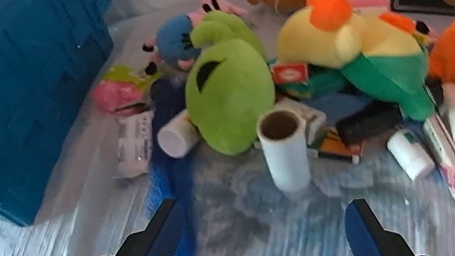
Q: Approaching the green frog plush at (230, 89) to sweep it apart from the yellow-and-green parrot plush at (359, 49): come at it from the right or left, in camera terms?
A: Right
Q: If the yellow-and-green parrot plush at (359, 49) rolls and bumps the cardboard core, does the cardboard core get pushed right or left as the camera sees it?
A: Left
